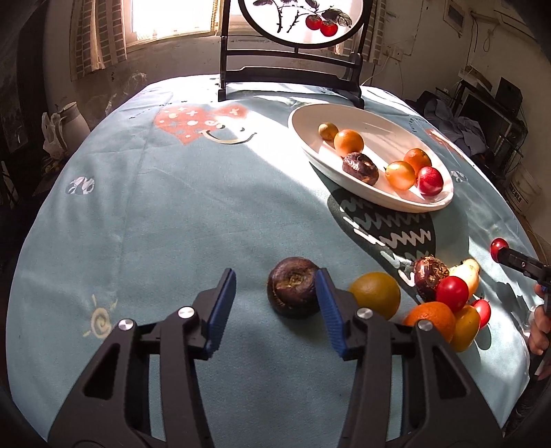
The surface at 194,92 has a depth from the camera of 0.412m.
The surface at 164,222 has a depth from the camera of 0.169m.
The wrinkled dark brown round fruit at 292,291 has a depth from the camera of 0.128m.
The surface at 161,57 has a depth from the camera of 0.701m.
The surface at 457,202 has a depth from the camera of 0.248m.
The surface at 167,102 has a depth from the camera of 0.350m.
